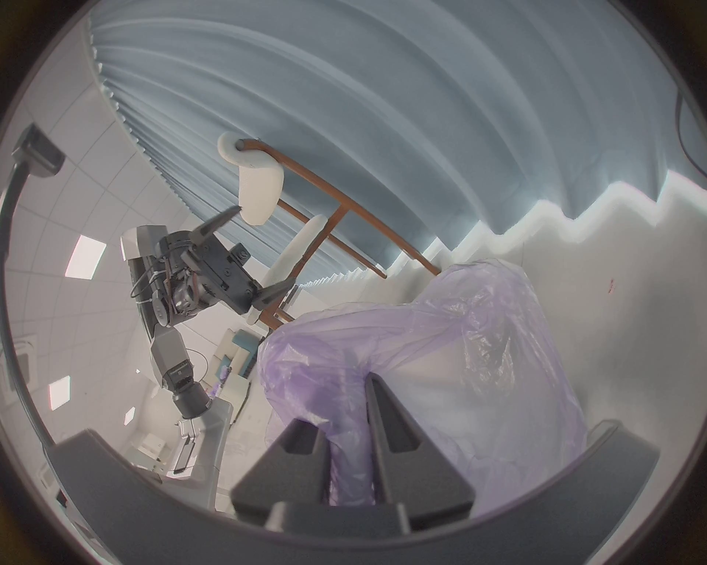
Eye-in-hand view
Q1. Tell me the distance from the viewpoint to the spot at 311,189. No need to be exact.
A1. About 0.75 metres from the camera.

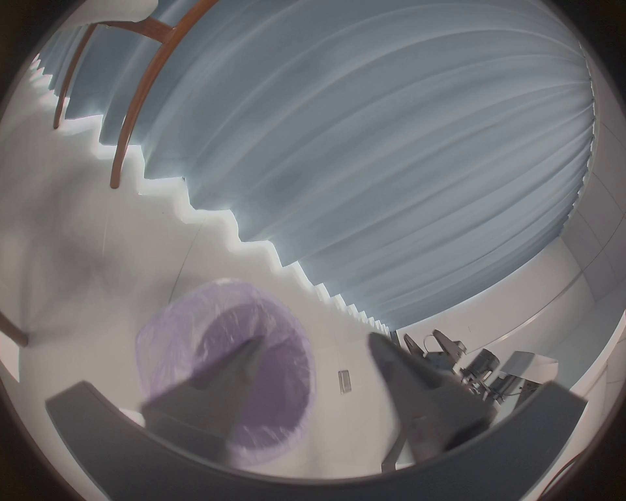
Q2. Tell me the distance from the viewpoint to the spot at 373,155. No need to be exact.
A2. About 0.40 metres from the camera.

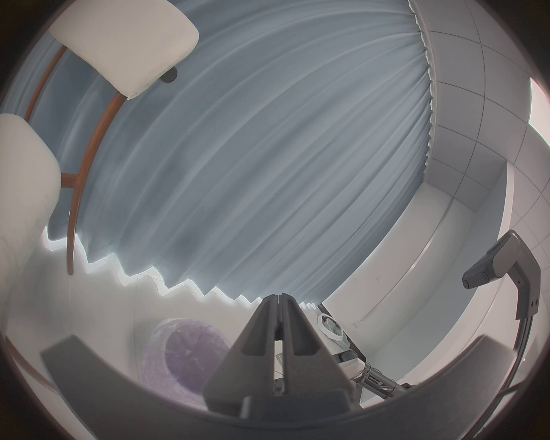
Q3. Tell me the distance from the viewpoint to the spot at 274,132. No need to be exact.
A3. About 0.50 metres from the camera.

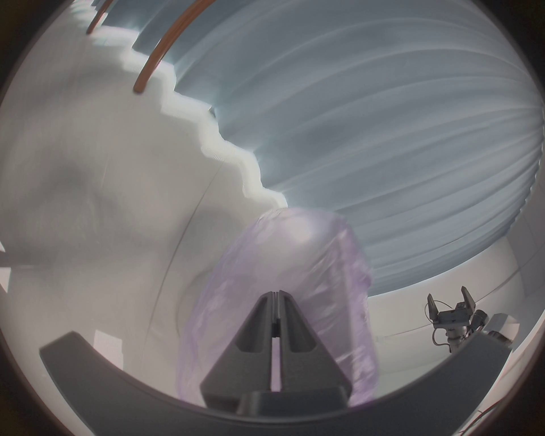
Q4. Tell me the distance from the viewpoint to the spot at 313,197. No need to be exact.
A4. About 0.63 metres from the camera.

